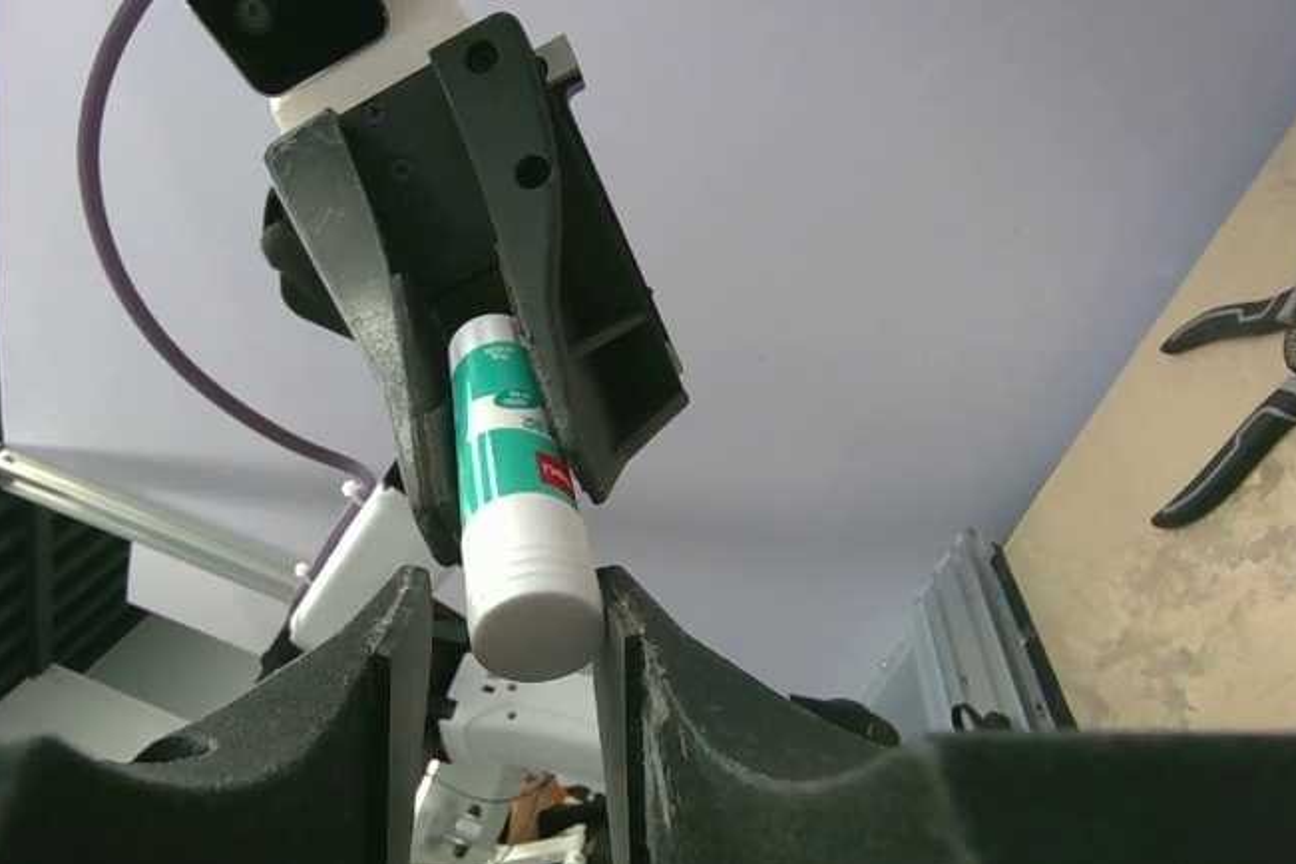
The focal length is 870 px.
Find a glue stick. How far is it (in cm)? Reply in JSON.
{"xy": [536, 606], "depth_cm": 12.0}
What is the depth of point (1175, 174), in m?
0.551
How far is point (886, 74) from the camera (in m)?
0.567
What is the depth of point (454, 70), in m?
0.198
